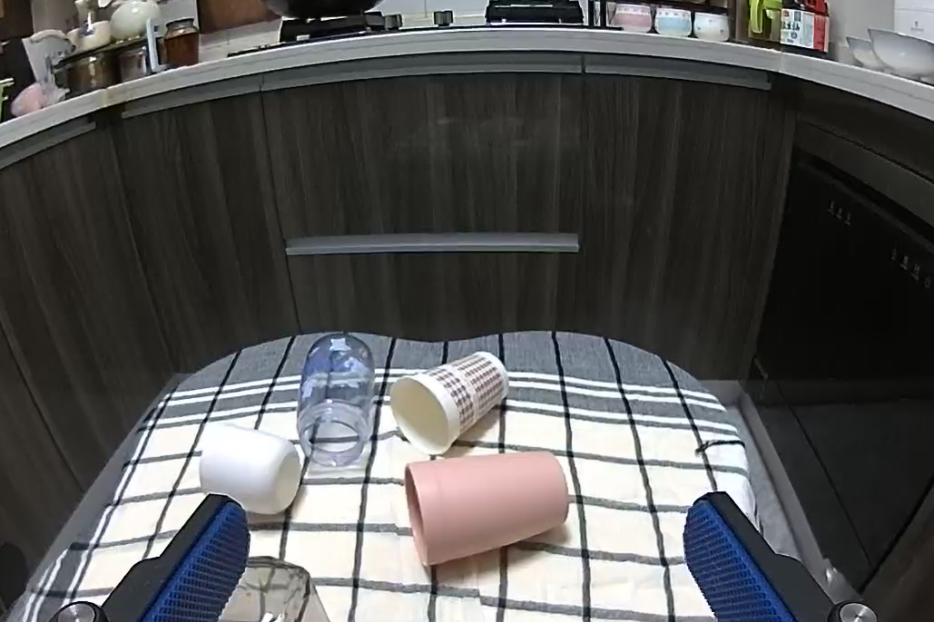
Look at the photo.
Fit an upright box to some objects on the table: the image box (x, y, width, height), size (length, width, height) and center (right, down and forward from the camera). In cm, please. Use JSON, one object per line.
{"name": "pink cup", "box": [405, 452, 164, 115], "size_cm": [10.8, 4.8, 7.0], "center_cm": [1.5, 14.1, 36.7]}

